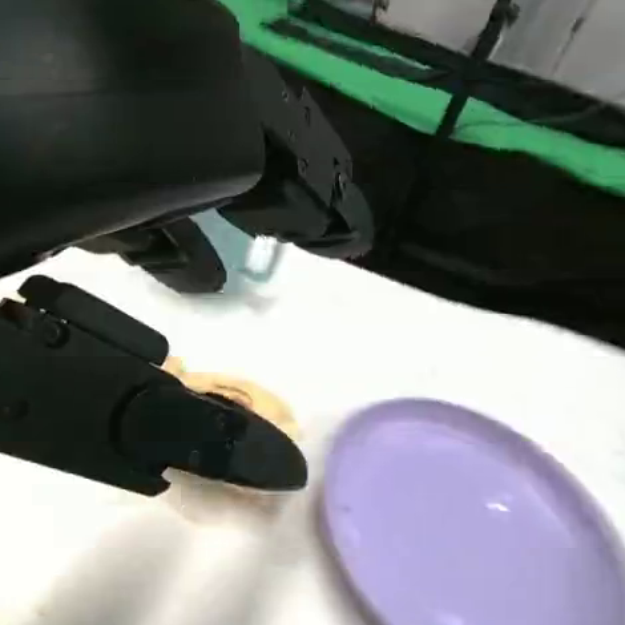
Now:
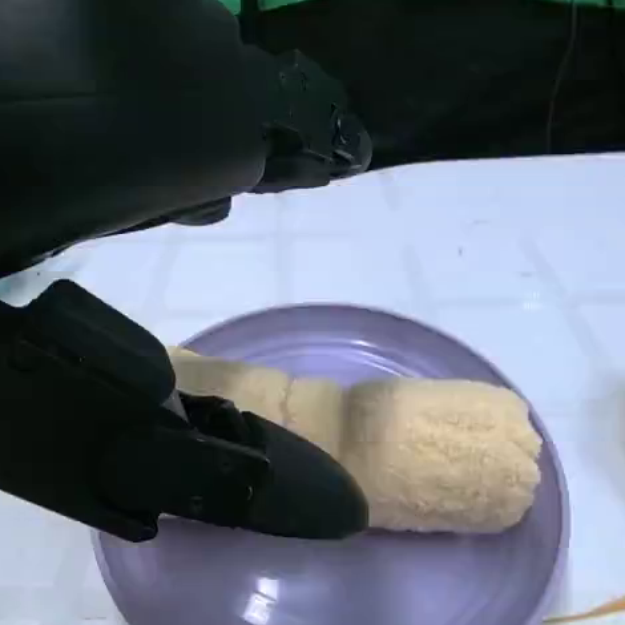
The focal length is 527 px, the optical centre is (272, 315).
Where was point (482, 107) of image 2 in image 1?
[595, 287]
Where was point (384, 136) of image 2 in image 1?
[503, 274]
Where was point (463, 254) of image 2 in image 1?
[570, 414]
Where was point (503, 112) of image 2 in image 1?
[611, 298]
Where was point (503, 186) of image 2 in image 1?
[609, 371]
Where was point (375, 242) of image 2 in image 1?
[503, 375]
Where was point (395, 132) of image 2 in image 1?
[514, 275]
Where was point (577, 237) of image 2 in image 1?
out of view
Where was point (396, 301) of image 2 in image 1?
[515, 430]
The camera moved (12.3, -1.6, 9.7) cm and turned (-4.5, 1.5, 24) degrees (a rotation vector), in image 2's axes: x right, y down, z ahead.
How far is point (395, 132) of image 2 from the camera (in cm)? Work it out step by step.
In image 1: (514, 275)
Lens distortion: small
Corrected for the turn = (514, 275) rotated by (4.5, -1.5, -24) degrees = (456, 142)
Disparity in x = 456 - 395 = 61 px
Pixels from centre = 456 - 272 = 184 px
Depth = (focal length · move right - pixels from centre · move ahead) / disparity = (527 · 12.3 - 184 · 9.7) / 61 = (6482.1 - 1784.8) / 61 = 4697.3 / 61 = 77.0 cm
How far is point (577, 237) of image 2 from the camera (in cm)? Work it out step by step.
In image 1: out of view, so can't triangulate
Estimated depth ≈ 37.7 cm
